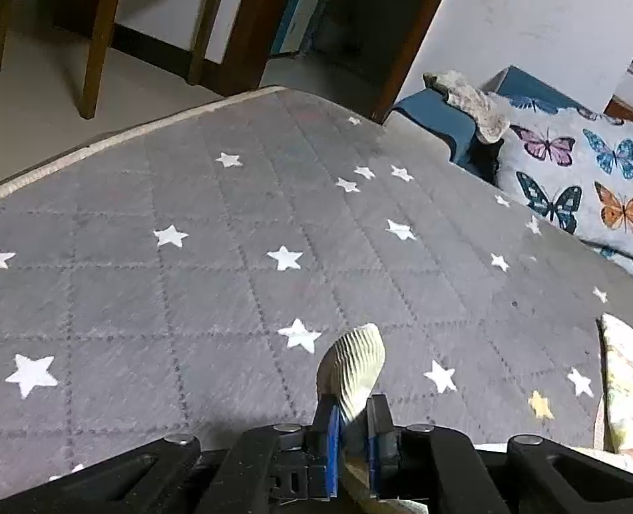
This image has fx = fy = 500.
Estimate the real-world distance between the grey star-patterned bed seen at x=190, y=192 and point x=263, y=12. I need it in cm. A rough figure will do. 216cm
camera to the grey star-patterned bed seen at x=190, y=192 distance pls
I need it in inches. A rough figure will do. 15in
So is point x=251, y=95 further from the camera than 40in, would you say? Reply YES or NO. NO
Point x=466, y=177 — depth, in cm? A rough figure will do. 58cm
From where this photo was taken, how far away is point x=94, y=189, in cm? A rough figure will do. 34cm
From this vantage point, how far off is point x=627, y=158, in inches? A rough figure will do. 56in
